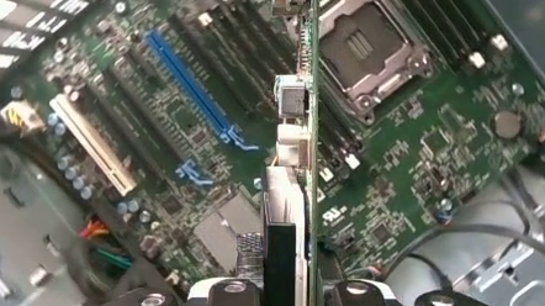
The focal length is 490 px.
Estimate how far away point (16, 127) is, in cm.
31.8
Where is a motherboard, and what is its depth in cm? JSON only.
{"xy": [154, 100], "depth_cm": 35.9}
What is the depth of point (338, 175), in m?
0.355
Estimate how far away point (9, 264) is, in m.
0.258
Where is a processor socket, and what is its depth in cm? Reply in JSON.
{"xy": [372, 52], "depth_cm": 35.5}
